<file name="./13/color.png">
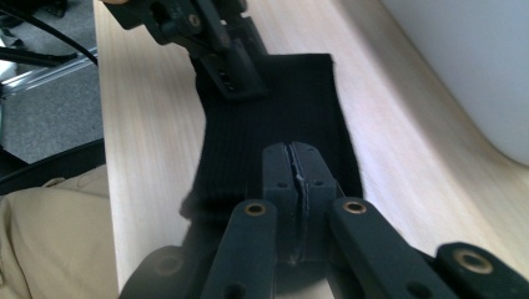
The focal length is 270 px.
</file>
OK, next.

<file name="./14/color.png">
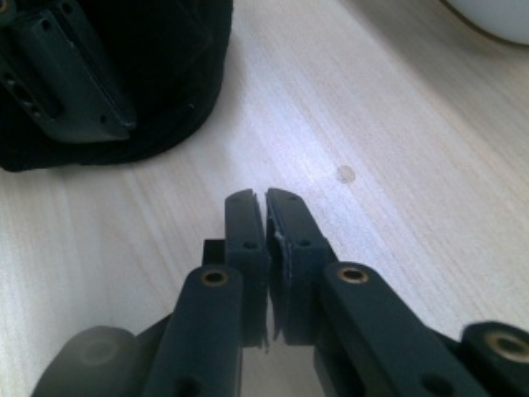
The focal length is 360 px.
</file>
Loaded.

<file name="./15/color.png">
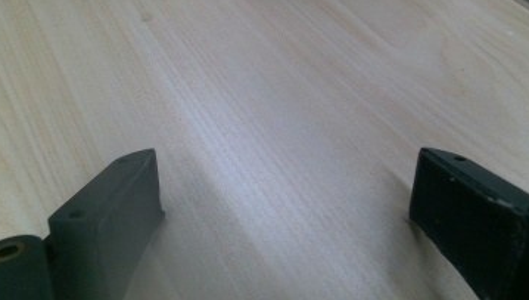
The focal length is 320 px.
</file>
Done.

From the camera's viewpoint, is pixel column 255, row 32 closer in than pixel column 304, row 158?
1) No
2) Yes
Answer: 1
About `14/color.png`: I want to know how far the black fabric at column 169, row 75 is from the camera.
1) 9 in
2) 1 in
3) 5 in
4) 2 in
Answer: 3
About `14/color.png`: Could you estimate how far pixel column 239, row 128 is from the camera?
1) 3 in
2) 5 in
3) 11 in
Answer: 2
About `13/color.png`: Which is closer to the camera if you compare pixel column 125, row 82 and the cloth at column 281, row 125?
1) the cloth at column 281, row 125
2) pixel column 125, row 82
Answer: 1
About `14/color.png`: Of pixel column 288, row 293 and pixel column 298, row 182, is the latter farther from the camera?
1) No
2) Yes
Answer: 2
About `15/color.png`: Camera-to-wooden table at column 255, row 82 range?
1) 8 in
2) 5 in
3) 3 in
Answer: 2
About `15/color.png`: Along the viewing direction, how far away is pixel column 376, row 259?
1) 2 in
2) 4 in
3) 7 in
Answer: 2
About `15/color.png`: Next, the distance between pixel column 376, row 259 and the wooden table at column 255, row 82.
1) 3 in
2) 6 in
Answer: 1
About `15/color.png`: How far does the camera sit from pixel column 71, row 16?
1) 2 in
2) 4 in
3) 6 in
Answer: 3
